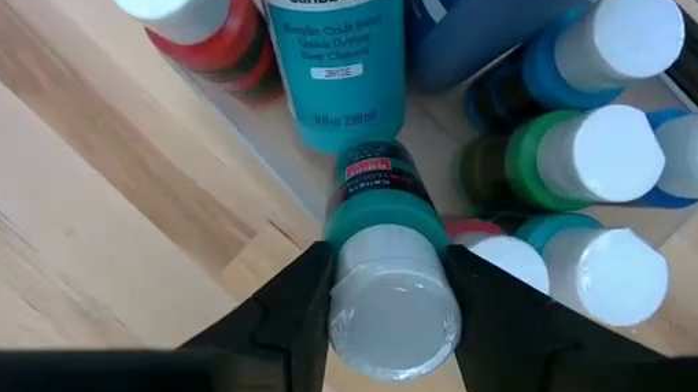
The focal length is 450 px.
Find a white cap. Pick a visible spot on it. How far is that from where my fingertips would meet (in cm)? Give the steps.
Where the fingertips would meet: at (390, 262), depth: about 10.9 cm
White cap: at (619, 47), depth: about 11.6 cm
Ahead = object depth - fingertip depth = 11.6 - 10.9 = 0.7 cm
Right of the fingertips: about 6.1 cm
Down from the fingertips: about -5.5 cm
Total distance = sqrt(ahead^2 + right^2 + down^2) = sqrt(0.7^2 + 6.1^2 + (-5.5)^2) = 8.2 cm
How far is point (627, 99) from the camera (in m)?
0.229
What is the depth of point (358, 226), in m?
0.103
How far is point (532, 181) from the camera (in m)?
0.142
